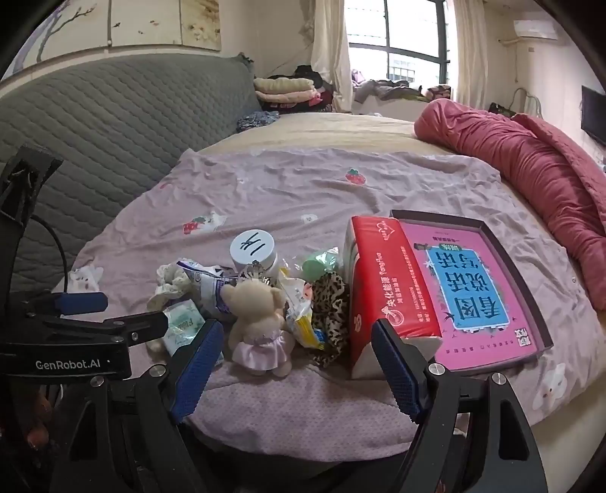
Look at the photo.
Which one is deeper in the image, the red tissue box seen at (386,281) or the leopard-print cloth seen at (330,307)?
Probably the leopard-print cloth.

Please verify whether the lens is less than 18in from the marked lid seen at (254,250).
yep

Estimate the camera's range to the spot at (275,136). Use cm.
Somewhere near 100.9cm.

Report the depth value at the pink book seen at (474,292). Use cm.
About 27.9cm.

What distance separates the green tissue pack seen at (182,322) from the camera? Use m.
Approximately 0.224m.

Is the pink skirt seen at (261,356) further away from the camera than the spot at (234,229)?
nope

